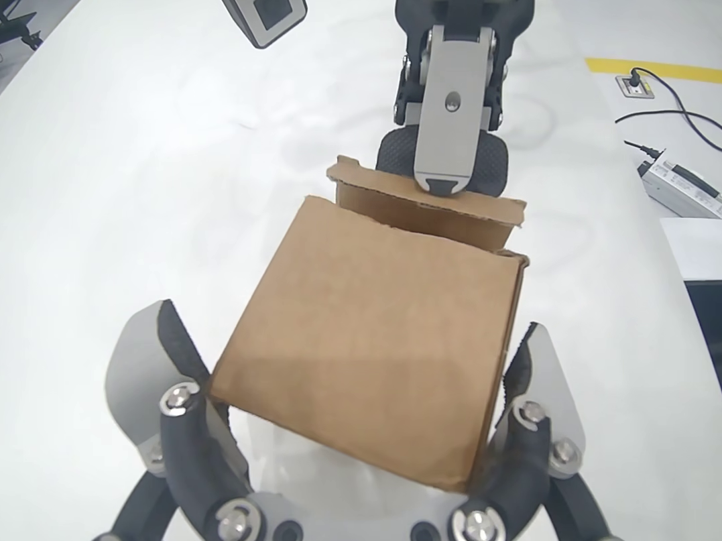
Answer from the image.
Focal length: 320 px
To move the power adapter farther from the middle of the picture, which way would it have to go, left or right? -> Right.
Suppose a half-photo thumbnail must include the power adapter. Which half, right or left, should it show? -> Right.
